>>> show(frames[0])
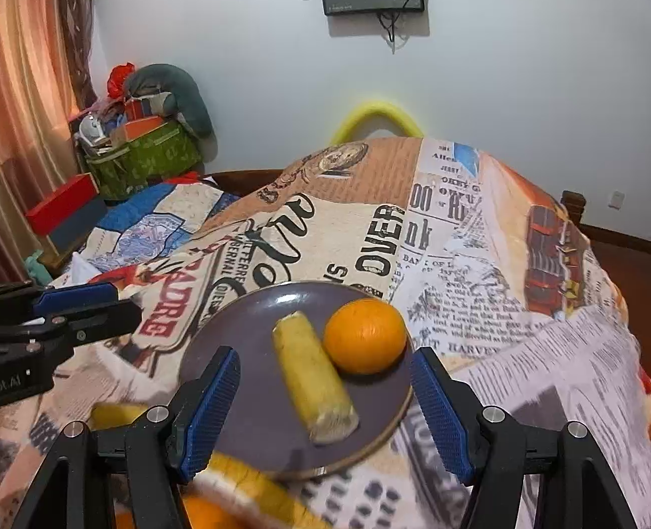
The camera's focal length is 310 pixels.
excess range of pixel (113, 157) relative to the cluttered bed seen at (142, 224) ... 15.4 inches.
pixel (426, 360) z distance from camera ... 3.9 inches.
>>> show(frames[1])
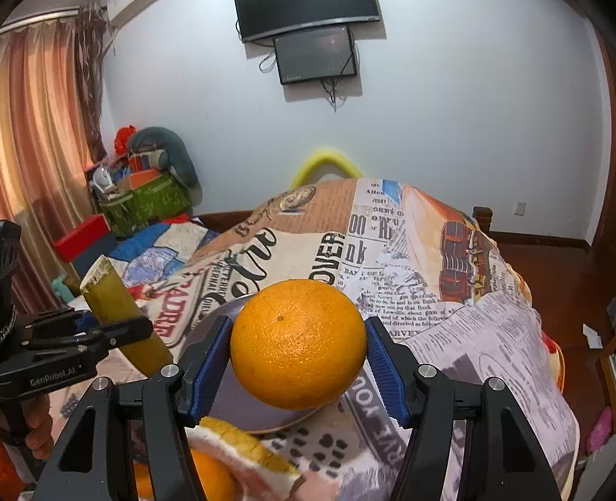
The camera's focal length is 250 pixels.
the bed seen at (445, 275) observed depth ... 13.4 inches.
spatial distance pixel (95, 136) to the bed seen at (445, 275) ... 89.9 inches.
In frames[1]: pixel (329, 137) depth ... 50.0 inches.
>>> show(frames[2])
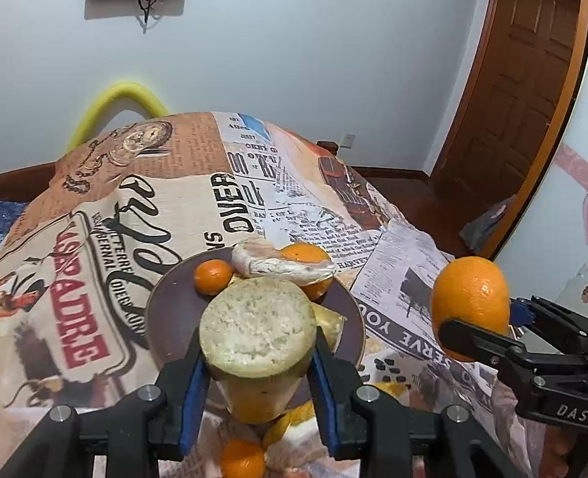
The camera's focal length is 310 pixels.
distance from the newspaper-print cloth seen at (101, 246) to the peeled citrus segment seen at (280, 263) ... 7.7 inches.
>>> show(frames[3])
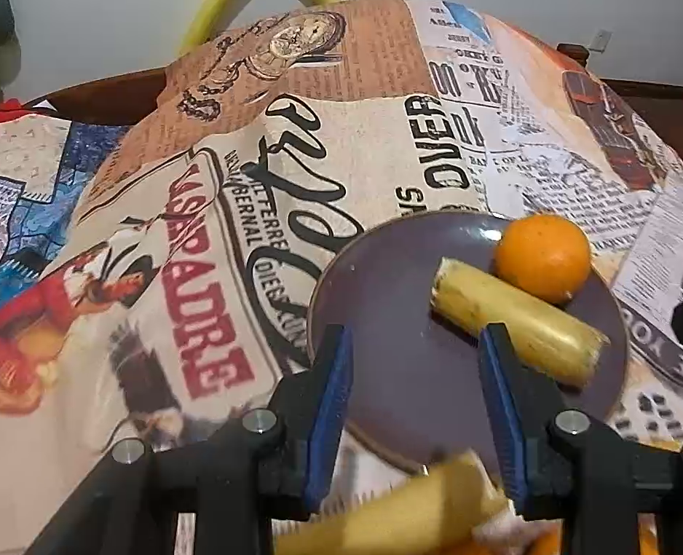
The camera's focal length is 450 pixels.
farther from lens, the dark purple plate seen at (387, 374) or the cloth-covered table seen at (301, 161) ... The cloth-covered table.
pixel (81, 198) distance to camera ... 18.3 inches.
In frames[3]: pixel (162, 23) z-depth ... 45.0 inches.
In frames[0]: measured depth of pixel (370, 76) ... 44.5 inches.
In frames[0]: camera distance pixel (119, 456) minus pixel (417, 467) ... -4.4 inches.
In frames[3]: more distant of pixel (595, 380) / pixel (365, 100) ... Pixel (365, 100).
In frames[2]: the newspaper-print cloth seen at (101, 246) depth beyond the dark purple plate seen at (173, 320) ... 1.5 inches.
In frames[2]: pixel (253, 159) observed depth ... 20.8 inches.
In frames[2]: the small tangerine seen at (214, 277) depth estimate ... 10.5 inches.
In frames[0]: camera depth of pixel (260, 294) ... 12.2 inches.
